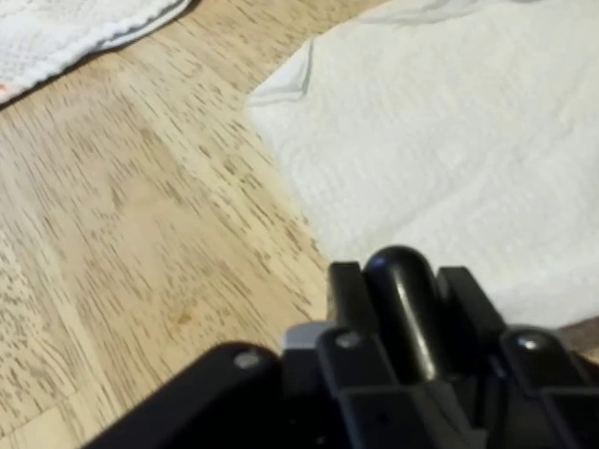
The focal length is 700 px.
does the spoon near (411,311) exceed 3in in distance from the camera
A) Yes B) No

A

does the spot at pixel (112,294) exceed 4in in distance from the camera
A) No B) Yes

B

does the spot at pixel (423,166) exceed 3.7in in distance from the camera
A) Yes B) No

A

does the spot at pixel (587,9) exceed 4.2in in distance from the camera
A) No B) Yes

B

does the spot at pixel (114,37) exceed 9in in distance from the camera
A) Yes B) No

A

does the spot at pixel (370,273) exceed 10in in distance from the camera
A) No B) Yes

A

